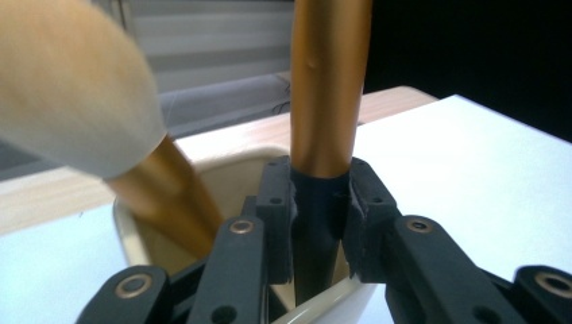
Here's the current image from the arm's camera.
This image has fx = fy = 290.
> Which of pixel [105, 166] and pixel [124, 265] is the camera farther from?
Pixel [124, 265].
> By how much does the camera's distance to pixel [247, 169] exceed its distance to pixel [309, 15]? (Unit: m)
Approximately 0.075 m.
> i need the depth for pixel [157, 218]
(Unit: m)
Approximately 0.096 m.
